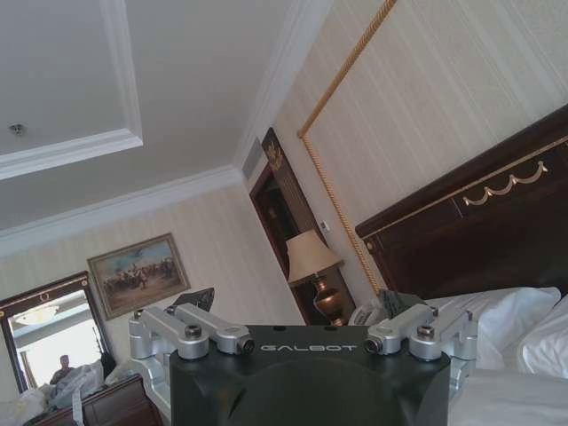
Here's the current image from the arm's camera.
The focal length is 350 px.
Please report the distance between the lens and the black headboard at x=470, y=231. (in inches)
Approximately 58.1 inches
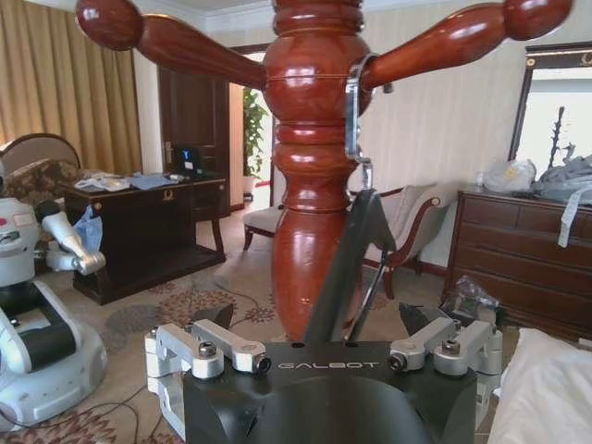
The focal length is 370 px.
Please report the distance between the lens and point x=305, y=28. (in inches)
Approximately 9.9 inches
